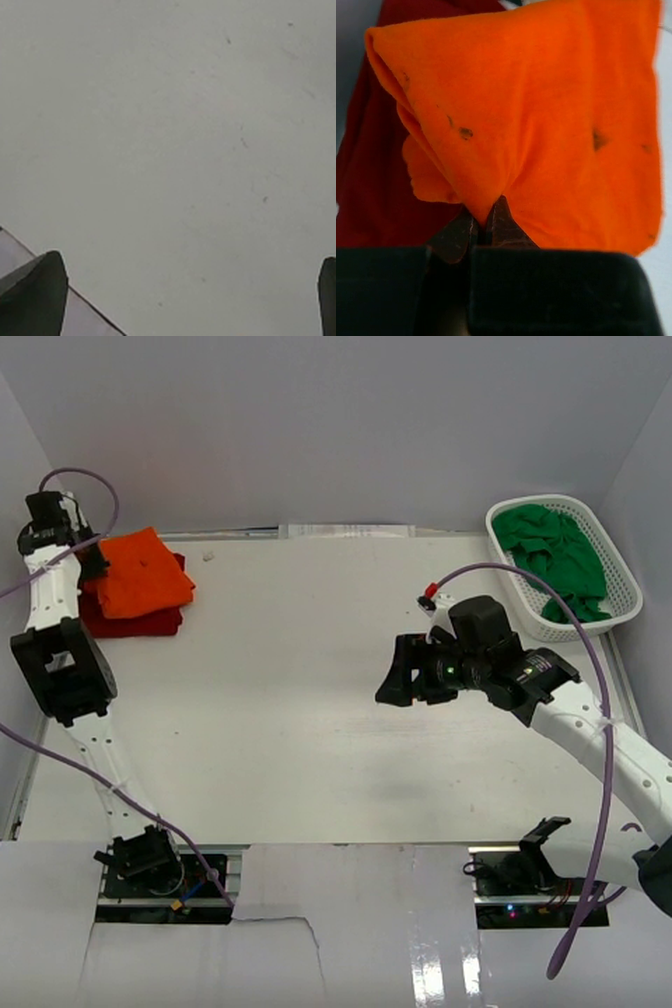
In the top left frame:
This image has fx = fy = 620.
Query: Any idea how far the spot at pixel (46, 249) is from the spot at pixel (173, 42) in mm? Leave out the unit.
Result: 177
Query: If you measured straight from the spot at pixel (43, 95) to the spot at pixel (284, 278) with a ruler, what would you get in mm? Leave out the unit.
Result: 208
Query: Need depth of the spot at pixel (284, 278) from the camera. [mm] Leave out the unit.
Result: 337
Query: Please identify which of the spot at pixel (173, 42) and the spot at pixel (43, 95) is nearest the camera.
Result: spot at pixel (173, 42)
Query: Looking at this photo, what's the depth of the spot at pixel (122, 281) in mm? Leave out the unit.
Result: 406
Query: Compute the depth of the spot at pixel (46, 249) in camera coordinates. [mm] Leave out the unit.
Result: 445
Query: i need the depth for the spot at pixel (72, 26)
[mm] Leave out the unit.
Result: 411
